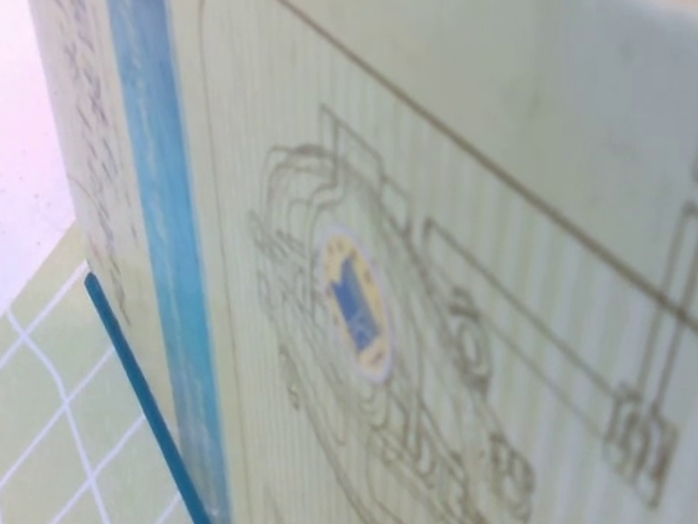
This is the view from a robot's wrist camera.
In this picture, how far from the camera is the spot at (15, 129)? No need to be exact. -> 38 centimeters
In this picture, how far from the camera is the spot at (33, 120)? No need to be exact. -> 38 centimeters
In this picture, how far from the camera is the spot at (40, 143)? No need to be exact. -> 38 centimeters
